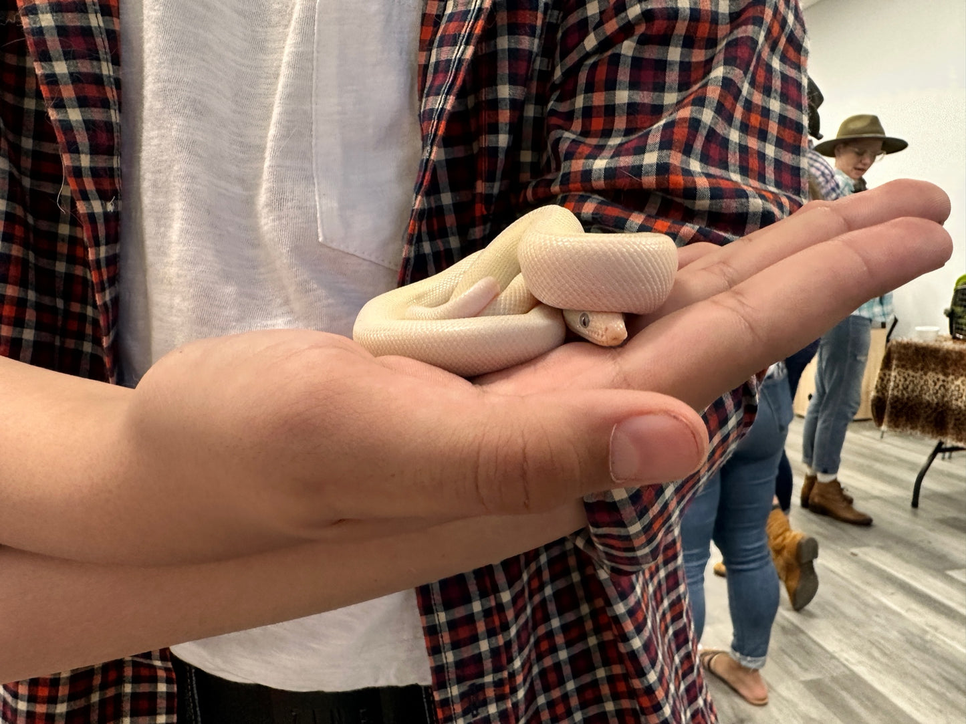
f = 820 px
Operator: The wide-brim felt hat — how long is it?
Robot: 37 cm.
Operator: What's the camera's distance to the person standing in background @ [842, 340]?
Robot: 288 cm.
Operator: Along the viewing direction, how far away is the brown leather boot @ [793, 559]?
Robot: 219 cm.
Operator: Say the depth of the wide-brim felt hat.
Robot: 328 cm.
